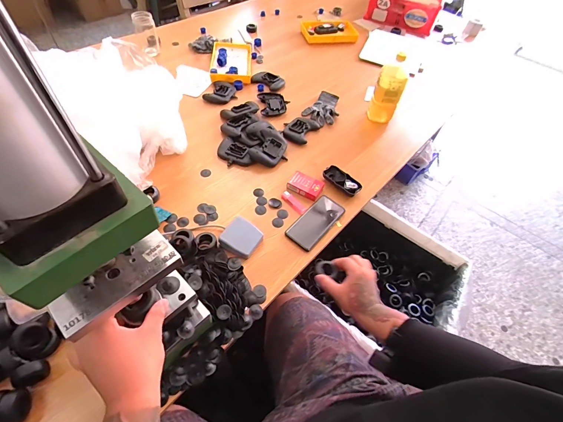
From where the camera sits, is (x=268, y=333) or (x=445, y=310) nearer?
(x=268, y=333)

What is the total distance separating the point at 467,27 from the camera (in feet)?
6.47

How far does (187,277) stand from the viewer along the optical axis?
60.6cm

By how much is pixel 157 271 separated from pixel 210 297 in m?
0.25

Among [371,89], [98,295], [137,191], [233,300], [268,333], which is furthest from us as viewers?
[371,89]

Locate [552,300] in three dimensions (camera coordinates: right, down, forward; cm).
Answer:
(128.8, 42.8, 141.2)

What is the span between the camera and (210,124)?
0.95 metres

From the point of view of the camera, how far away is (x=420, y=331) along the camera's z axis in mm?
527

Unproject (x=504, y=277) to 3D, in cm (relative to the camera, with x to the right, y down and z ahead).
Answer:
(110.1, 33.1, 146.5)

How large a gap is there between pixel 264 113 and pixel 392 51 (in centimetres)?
66.4

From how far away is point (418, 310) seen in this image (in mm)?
1041

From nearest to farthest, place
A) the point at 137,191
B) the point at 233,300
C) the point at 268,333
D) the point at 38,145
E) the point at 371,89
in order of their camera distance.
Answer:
the point at 38,145
the point at 137,191
the point at 233,300
the point at 268,333
the point at 371,89

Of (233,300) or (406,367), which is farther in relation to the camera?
(233,300)

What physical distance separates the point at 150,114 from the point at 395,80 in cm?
70.6

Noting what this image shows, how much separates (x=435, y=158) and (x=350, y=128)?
0.99m

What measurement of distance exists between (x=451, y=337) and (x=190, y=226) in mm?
582

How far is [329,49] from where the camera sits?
1388 mm

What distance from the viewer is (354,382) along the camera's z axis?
22.89 inches

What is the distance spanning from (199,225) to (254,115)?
42.2cm

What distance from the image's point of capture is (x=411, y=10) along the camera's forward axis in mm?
1486

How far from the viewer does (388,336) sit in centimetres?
54.2

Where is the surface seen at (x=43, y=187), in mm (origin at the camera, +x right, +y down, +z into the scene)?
(-170, -17, 212)

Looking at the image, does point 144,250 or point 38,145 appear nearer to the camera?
point 38,145
